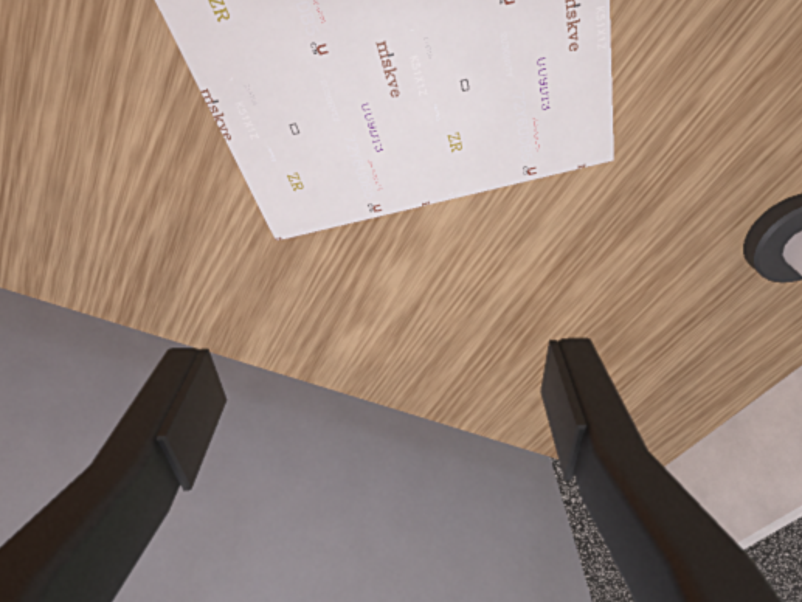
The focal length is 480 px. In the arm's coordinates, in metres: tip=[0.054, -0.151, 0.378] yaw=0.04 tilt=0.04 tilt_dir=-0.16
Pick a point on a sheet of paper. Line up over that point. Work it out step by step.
Sheet of paper: pixel (410, 48)
Going straight down, the gripper lands at: (390, 67)
Gap right in the picture ~ 0.016 m
Gap up in the picture ~ 0.012 m
Picture right, in the arm's axes = (cos(yaw), sin(yaw)) = (cos(0.04), sin(0.04)) = (0.999, 0.040)
Picture up, in the arm's axes = (-sin(yaw), cos(yaw)) = (-0.040, 0.999)
Move = gap right * picture right + gap up * picture up = 0.016 * (0.999, 0.040) + 0.012 * (-0.040, 0.999) = (0.016, 0.013) m
Goal = tip + move = (0.054, -0.151) + (0.016, 0.013) = (0.070, -0.138) m
Distance to move = sqrt(0.016**2 + 0.013**2) = 0.021 m
Already lined up (within 0.02 m)? 0.021 >= 0.02, so no
